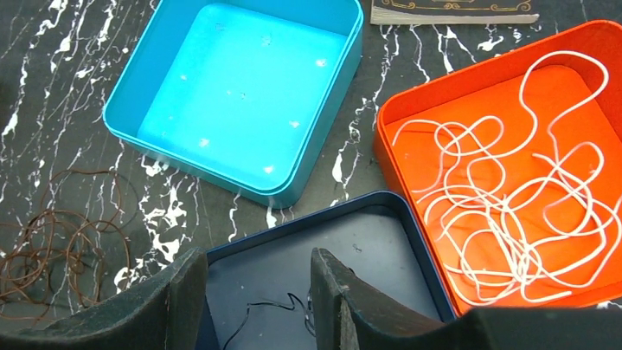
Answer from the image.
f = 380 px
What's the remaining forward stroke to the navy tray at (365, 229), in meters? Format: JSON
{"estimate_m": 0.112}
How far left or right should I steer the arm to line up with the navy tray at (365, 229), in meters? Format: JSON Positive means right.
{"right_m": 0.086}
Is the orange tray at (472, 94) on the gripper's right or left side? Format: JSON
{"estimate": "right"}
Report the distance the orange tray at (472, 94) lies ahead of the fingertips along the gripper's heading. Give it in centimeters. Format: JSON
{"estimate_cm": 20.3}
